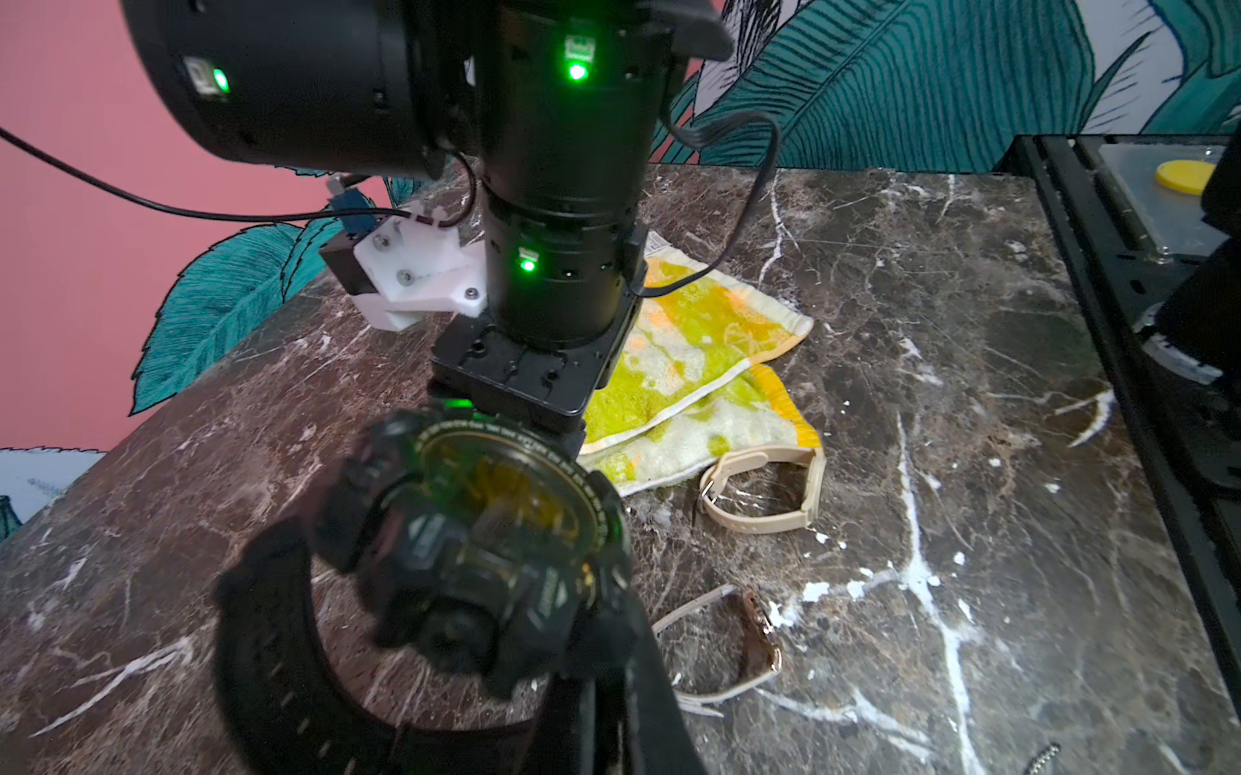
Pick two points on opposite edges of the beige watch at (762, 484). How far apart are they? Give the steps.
True size ≈ 5.0 cm
Endpoints: (762, 446), (762, 533)
Size in pixels = 533 − 446 = 87 px
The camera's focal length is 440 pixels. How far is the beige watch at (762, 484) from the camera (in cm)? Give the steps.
Depth = focal length × true size ÷ size in pixels = 440 × 5.0 ÷ 87 = 25.3 cm
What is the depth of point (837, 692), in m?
0.199
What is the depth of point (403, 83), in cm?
10.0
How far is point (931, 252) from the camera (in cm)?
38.1
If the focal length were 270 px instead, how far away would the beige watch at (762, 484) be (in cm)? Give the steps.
Depth = focal length × true size ÷ size in pixels = 270 × 5.0 ÷ 87 = 15.5 cm
